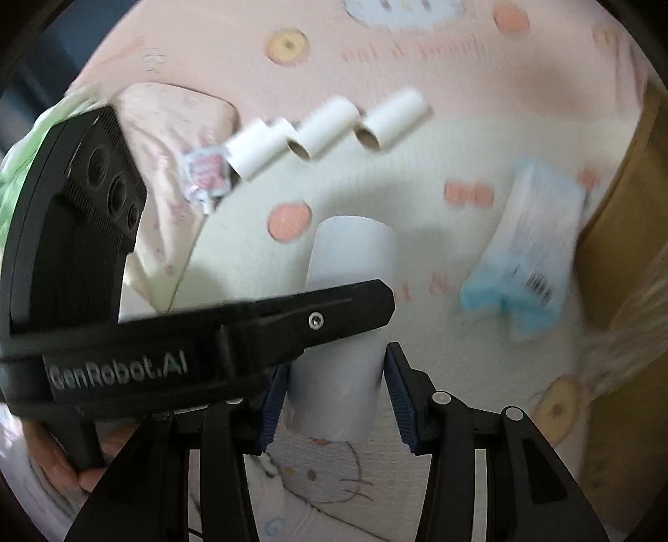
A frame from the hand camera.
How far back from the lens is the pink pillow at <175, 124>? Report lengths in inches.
11.2 in
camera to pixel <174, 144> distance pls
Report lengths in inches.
11.8 in
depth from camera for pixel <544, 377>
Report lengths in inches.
5.5 in
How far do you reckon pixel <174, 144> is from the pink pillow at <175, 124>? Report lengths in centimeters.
3.2 cm
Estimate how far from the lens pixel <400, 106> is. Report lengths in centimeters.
27.4 cm
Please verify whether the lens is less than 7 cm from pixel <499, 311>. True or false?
False
